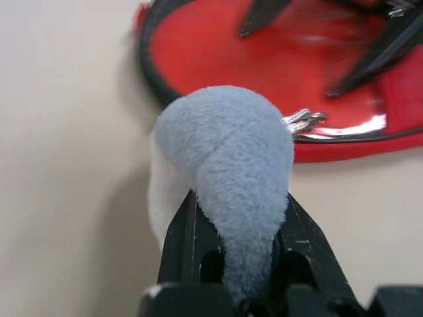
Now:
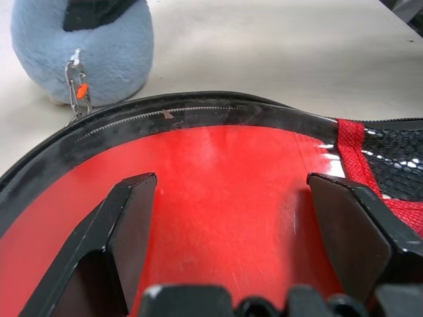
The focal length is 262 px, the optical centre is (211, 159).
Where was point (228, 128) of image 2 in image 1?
out of view
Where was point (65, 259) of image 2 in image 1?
on the gripper
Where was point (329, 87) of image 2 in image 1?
out of view
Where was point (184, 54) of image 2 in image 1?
out of view
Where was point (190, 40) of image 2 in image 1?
out of view
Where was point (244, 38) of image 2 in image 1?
out of view
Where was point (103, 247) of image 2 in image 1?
on the gripper
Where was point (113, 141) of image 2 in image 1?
out of view
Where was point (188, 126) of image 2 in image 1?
out of view
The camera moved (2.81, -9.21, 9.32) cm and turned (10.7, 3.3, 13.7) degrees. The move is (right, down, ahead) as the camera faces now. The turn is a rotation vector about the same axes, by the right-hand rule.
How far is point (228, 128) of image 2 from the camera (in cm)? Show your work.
In image 1: out of view, so can't triangulate
Depth by eye ≈ 13.4 cm
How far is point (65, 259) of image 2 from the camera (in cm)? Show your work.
In image 1: it moves with the camera, so can't triangulate
Depth by eye ≈ 5.7 cm
